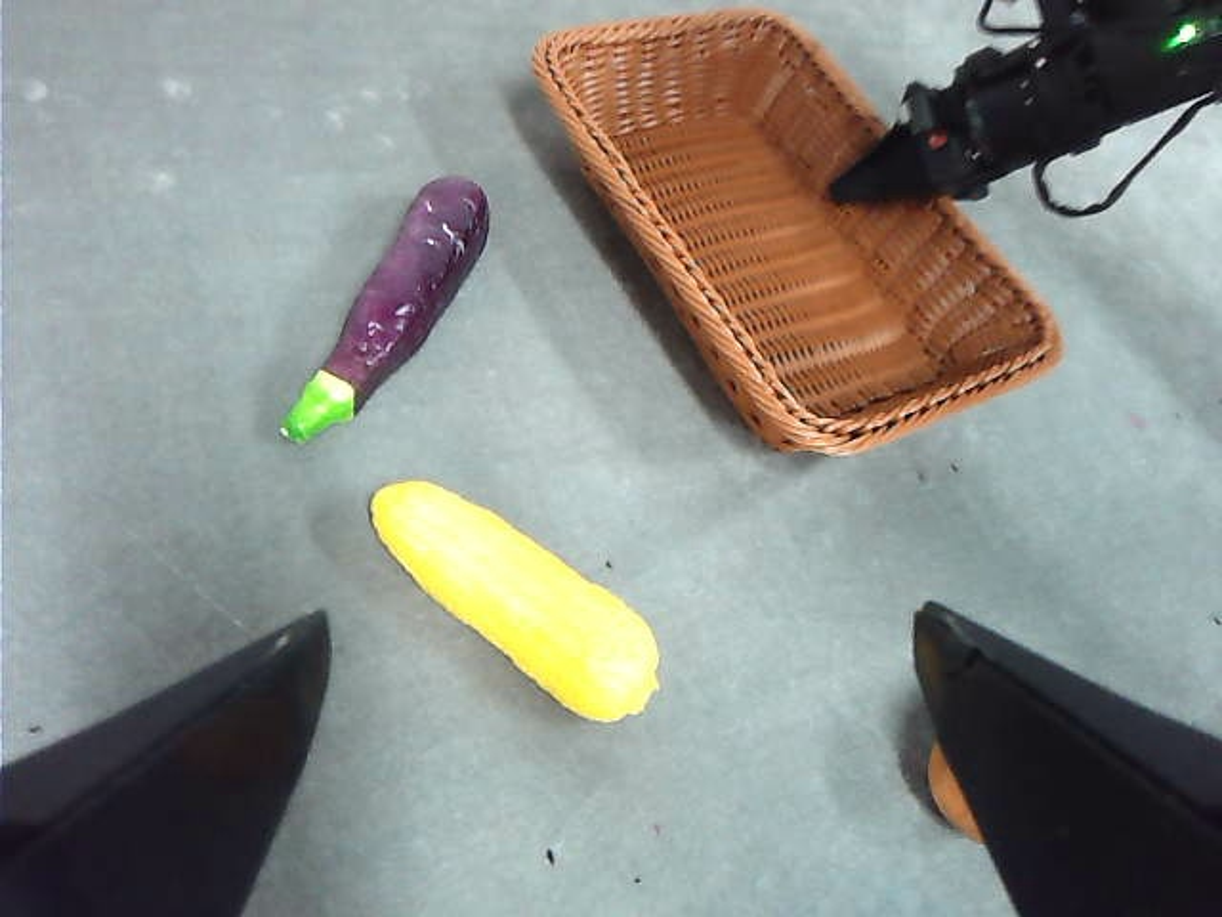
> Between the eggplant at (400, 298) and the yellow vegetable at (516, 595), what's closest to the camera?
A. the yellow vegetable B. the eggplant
A
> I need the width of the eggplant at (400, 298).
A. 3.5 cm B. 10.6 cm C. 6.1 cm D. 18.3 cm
A
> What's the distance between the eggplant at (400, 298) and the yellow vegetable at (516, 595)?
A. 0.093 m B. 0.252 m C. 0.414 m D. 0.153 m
D
